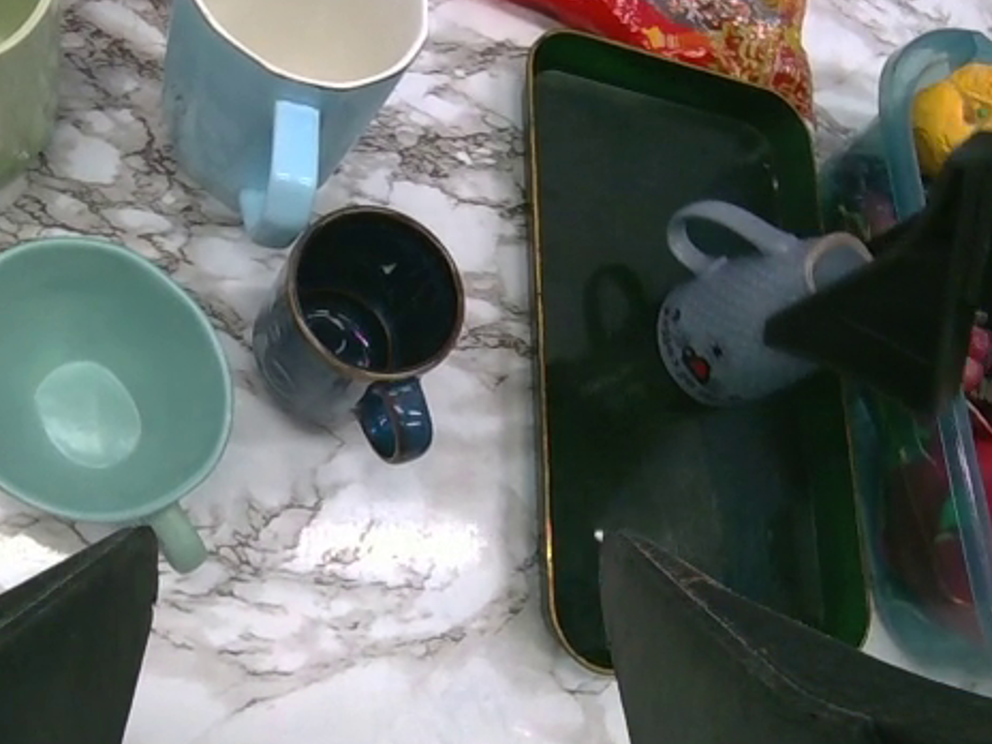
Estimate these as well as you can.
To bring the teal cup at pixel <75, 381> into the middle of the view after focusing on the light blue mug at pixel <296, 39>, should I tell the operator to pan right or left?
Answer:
left
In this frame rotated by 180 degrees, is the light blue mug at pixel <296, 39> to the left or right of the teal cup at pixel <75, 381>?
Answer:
left
